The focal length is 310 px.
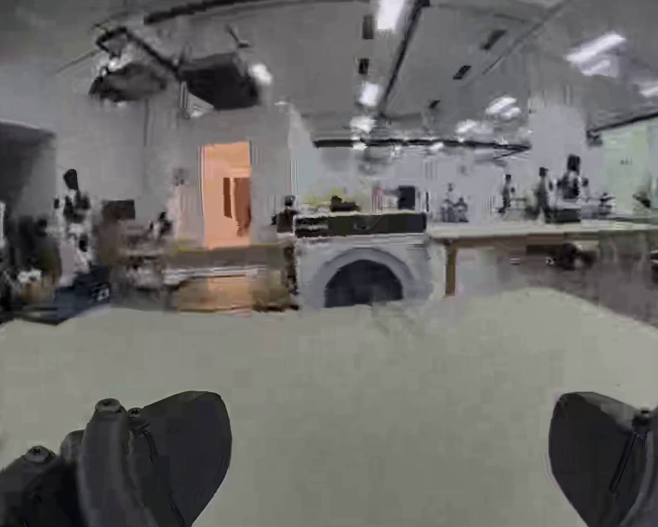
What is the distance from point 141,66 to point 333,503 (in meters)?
6.337

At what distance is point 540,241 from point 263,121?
19.669 feet

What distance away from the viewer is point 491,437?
1.045ft

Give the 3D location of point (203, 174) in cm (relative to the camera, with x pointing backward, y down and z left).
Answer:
(-627.5, -185.1, 277.7)

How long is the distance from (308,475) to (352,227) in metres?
1.071

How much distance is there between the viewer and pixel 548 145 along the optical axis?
4.923 meters

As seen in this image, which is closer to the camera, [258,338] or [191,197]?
[258,338]

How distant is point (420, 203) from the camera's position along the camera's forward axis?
8258mm

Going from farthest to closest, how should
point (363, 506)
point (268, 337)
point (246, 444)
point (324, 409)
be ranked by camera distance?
point (268, 337) → point (324, 409) → point (246, 444) → point (363, 506)

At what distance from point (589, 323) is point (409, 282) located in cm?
82.1

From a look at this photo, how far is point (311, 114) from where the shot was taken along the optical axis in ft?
26.446

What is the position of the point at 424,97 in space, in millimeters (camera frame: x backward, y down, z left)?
(-7853, -4851, -2617)

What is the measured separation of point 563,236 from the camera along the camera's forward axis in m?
1.212

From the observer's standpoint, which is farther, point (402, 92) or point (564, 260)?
point (402, 92)

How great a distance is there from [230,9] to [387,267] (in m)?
6.831

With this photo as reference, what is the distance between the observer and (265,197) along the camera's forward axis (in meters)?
6.185

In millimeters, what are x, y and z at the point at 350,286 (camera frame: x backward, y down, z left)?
(-1374, 103, -94)

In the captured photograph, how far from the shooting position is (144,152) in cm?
533.3

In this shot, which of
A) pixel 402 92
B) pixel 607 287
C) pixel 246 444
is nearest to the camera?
pixel 246 444

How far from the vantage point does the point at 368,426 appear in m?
0.390

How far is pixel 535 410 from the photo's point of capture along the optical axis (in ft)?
1.124

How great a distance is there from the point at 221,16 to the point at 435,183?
696.2 cm

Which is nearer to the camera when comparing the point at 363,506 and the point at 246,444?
the point at 363,506
